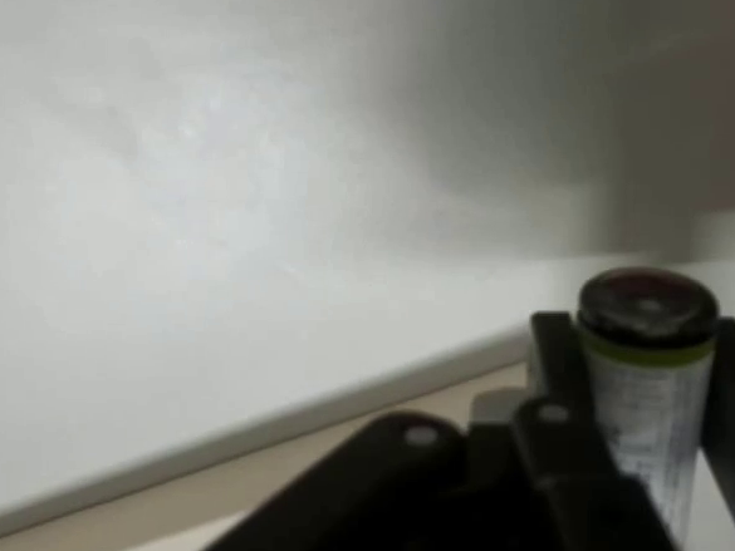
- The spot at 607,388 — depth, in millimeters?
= 150
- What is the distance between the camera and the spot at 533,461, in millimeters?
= 113
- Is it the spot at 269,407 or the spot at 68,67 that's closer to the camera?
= spot at 68,67
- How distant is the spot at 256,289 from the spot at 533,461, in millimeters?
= 115
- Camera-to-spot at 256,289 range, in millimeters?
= 216
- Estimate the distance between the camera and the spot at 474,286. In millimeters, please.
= 211
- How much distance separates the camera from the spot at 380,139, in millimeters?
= 197
